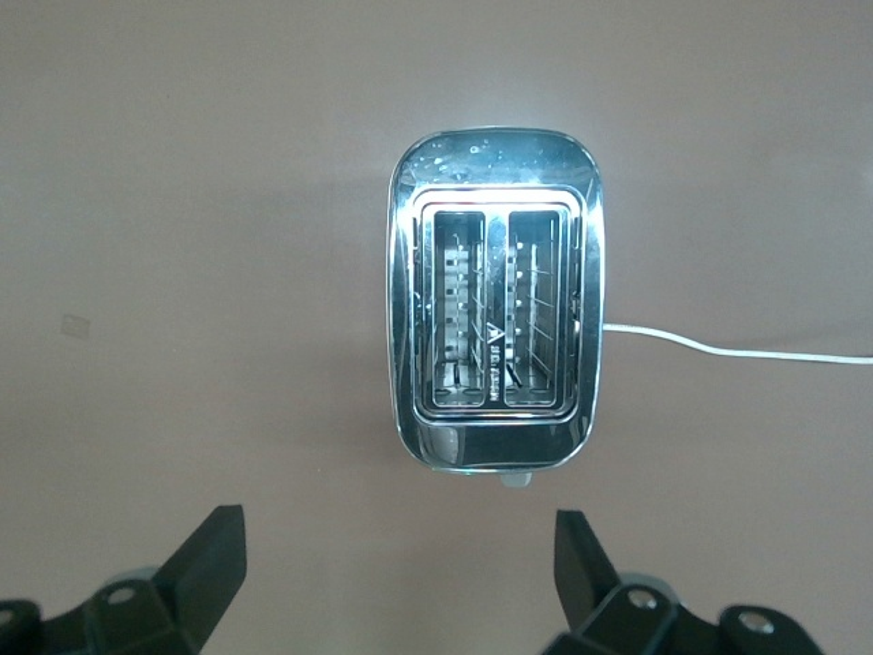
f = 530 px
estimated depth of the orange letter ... not visible
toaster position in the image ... x=494, y=300
